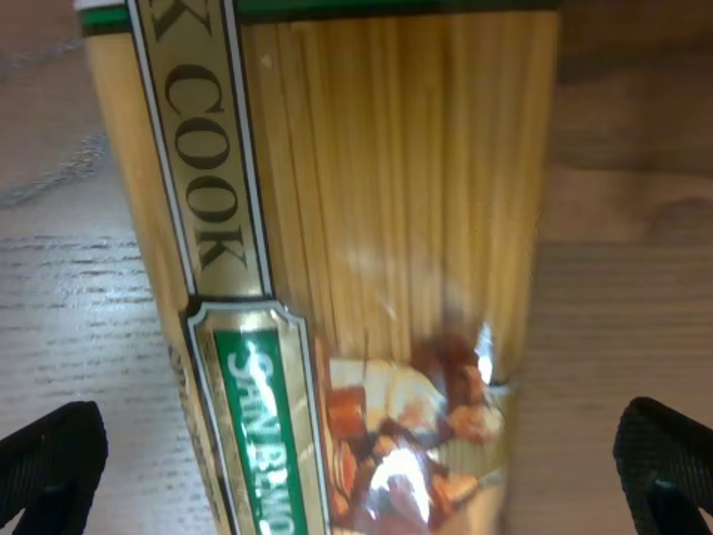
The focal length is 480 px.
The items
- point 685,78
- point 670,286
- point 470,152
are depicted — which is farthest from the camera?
point 670,286

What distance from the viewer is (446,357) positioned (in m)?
0.100

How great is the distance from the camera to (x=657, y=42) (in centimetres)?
10.4

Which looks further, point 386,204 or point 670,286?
point 670,286

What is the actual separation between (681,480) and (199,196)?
0.302 ft

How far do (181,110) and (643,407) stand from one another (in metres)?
0.094

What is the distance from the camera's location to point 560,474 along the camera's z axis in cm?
15.9

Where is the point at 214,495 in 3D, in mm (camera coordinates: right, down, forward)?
(-35, 57, 120)

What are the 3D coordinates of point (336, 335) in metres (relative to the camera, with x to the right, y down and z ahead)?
(-0.004, 0.013, 0.096)

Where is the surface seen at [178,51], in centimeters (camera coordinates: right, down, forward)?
(-2.8, -3.4, 7.5)

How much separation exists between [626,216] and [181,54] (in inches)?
4.27

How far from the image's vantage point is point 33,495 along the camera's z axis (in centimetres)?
7.7

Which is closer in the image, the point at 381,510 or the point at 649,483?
the point at 649,483

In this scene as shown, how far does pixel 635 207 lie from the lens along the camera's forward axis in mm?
120

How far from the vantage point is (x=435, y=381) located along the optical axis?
10.2 cm

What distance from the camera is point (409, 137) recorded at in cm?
8.0

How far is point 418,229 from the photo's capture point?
88 mm

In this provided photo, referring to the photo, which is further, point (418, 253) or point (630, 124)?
point (630, 124)

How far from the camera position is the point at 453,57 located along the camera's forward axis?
0.075 m

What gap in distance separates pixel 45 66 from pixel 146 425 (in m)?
0.099

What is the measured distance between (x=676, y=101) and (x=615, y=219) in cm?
3.0

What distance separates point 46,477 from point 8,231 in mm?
66

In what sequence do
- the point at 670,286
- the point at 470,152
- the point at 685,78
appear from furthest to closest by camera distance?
the point at 670,286 → the point at 685,78 → the point at 470,152
